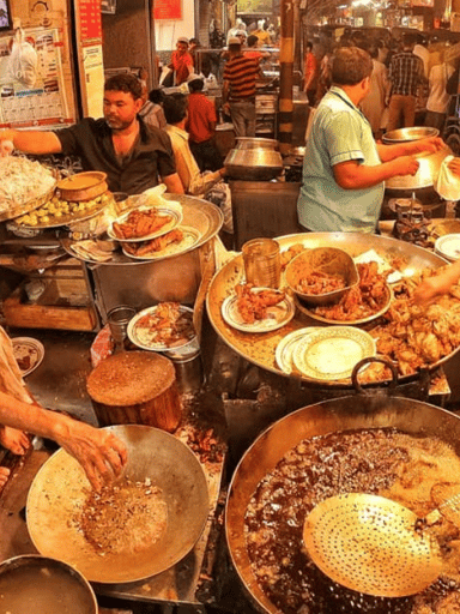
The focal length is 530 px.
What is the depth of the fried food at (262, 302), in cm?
312.3
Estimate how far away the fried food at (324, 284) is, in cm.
313.7
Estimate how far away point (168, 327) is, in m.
3.430
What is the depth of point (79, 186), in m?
3.779
